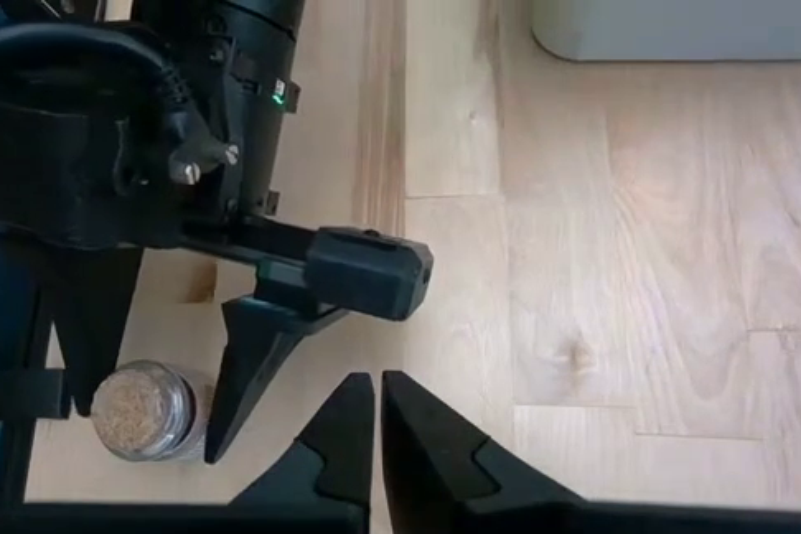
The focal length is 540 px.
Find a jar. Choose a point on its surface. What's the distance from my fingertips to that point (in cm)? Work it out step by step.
Where the fingertips would meet: pixel (376, 389), depth ~ 10.9 cm
Jar: pixel (152, 401), depth ~ 20.2 cm
Forward = object depth - fingertip depth = 20.2 - 10.9 = 9.3 cm
Right of the fingertips ~ -7.6 cm
Down from the fingertips ~ 2.0 cm
Total distance = sqrt(forward**2 + right**2 + down**2) = sqrt(9.3**2 + (-7.6)**2 + 2.0**2) = 12.2 cm
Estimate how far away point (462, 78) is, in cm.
26.8
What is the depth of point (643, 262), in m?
0.231
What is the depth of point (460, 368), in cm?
23.5
